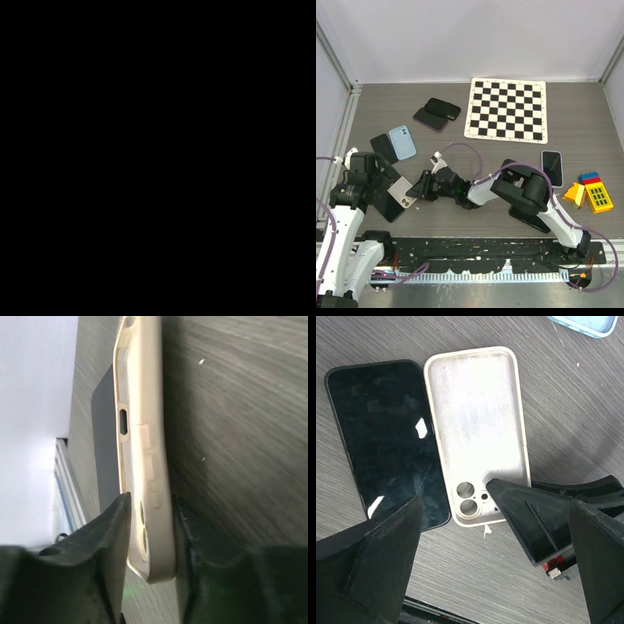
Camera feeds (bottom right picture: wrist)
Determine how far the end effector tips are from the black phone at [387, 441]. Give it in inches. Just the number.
4.9

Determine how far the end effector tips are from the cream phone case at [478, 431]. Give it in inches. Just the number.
4.7

